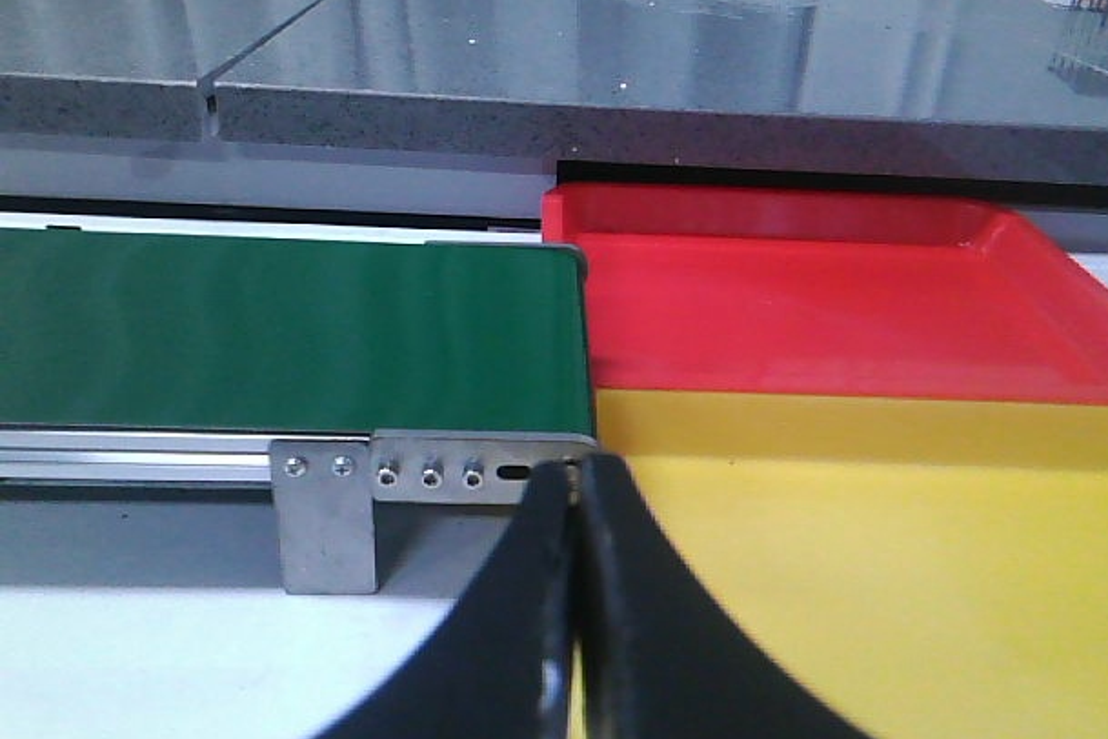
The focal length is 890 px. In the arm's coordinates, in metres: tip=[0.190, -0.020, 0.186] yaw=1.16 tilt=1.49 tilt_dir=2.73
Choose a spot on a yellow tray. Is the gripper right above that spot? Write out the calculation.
Yellow tray: at (948, 565)
Going straight down, the gripper lands: below the picture
Error right in the picture ~ 0.145 m
Error up in the picture ~ 0.186 m
Picture right, in the arm's axes = (cos(yaw), sin(yaw)) = (cos(1.16), sin(1.16)) = (0.399, 0.917)
Picture up, in the arm's axes = (-sin(yaw), cos(yaw)) = (-0.917, 0.399)
Move = error right * picture right + error up * picture up = 0.145 * (0.399, 0.917) + 0.186 * (-0.917, 0.399) = (-0.113, 0.207) m
New position = tip + move = (0.190, -0.020) + (-0.113, 0.207) = (0.077, 0.187) m
Length of the move = sqrt((-0.113)**2 + 0.207**2) = 0.236 m
Lined up (within 0.02 m)? 0.236 >= 0.02, so no
